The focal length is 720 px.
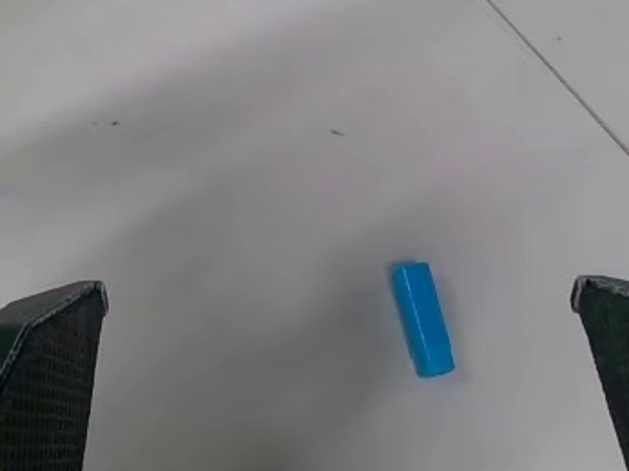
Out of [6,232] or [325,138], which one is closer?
[6,232]

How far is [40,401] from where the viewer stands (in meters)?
0.07

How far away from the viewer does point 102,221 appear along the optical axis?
19.1 cm

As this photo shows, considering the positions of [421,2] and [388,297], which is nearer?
[388,297]

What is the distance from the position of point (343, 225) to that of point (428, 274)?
29 mm

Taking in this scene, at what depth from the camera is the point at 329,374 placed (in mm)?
187

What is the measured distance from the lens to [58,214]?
189mm

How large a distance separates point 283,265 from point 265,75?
70 millimetres

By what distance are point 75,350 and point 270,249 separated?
0.12 meters

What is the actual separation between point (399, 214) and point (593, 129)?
0.09m

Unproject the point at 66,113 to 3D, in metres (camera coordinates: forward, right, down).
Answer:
(0.205, -0.073, -0.036)

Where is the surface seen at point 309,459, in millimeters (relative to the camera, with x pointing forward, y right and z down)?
(171, -1, 54)

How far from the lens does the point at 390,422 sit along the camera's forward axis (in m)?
0.18

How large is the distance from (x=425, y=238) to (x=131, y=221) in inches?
3.45

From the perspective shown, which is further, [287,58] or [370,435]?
[287,58]

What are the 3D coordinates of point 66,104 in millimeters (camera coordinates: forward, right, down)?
(207, -73, -39)

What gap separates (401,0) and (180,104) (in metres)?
0.10

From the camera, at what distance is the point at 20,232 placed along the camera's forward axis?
7.20 inches

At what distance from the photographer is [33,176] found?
19.2 cm

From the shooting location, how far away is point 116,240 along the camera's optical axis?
0.622 feet

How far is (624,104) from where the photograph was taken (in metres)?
0.28
